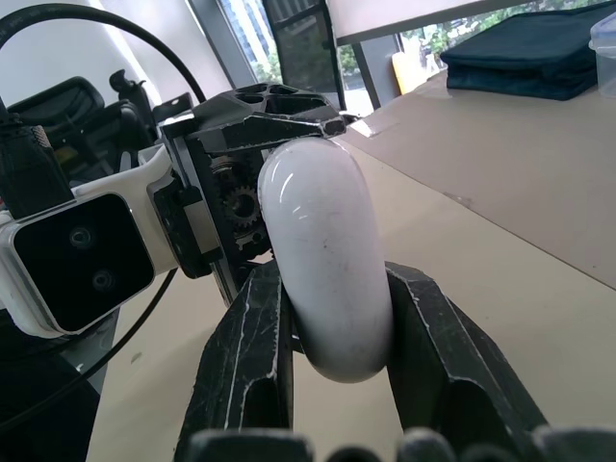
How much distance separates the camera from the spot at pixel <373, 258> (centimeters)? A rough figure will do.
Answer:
7 centimeters
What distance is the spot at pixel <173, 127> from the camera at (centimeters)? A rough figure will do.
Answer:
13 centimeters
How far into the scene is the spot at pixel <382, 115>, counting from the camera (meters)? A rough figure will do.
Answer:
0.65 meters
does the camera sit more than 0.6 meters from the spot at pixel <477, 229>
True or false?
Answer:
false
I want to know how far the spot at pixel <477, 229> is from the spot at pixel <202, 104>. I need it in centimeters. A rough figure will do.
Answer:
27 centimeters
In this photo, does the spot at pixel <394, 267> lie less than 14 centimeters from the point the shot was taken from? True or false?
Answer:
true
